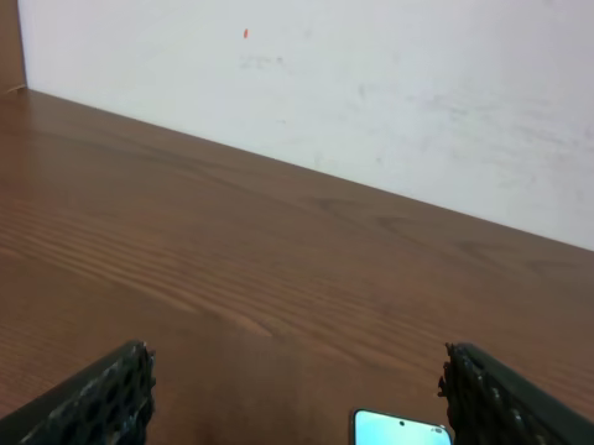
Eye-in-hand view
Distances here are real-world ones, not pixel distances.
Input: Distance between the spot at pixel x=395, y=100 and the spot at pixel x=405, y=67 please
Answer in a sentence.
Output: Going straight from the spot at pixel x=395, y=100 to the spot at pixel x=405, y=67 covers 1.8 in.
Input: Distance between the pale wall at x=395, y=100 and the spot at pixel x=390, y=63 please
Answer in a sentence.
Output: Going straight from the pale wall at x=395, y=100 to the spot at pixel x=390, y=63 covers 2.0 in.
Input: Distance between the spot at pixel x=499, y=166 and the spot at pixel x=147, y=101 please
Answer in a sentence.
Output: Going straight from the spot at pixel x=499, y=166 to the spot at pixel x=147, y=101 covers 21.2 in.
Input: Distance between the spot at pixel x=280, y=320 and the spot at pixel x=34, y=103 please
Answer in a sentence.
Output: Going straight from the spot at pixel x=280, y=320 to the spot at pixel x=34, y=103 covers 21.2 in.
